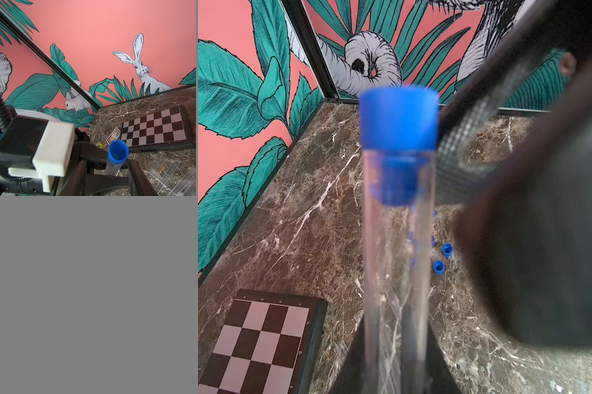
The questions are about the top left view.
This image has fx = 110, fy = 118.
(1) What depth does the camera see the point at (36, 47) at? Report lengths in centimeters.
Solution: about 80.4 cm
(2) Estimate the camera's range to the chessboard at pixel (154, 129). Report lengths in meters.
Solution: about 0.405 m
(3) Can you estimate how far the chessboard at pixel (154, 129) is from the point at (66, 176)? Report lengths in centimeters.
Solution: about 37.5 cm
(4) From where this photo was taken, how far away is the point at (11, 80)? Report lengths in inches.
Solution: about 27.4 in
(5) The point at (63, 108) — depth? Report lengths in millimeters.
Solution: about 840 mm
